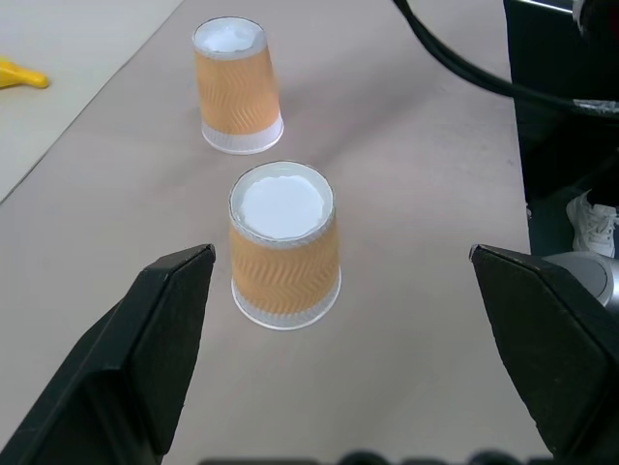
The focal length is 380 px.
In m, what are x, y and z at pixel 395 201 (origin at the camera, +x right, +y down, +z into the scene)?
(0.065, -0.025, 0.295)

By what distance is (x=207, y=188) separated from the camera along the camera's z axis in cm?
29.7

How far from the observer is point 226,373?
21.8cm

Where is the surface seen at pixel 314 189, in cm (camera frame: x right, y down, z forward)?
(0.2, -2.3, 19.0)

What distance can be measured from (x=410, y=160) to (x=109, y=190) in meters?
0.24

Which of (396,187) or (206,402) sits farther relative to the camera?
(396,187)

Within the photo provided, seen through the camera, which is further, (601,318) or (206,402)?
(206,402)

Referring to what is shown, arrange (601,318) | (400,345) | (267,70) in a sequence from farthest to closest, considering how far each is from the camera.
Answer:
1. (267,70)
2. (400,345)
3. (601,318)

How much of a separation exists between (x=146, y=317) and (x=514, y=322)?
0.246ft

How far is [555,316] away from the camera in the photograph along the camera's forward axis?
7.0 centimetres

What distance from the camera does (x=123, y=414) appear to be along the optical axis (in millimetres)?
62

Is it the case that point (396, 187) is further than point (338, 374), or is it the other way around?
point (396, 187)

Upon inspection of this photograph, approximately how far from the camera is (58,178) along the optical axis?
300 mm

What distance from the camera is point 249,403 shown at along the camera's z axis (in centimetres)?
20.9

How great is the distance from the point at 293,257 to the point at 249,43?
0.17 metres

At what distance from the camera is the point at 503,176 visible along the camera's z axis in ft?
1.03

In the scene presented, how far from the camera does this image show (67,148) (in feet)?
1.04

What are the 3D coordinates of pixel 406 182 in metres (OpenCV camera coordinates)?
(0.077, -0.042, 0.306)

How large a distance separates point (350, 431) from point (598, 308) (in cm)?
16.5

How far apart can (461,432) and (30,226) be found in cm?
31.3

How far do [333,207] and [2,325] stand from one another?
0.710 ft

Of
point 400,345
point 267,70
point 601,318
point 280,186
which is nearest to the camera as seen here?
point 601,318

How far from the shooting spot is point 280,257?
182 mm
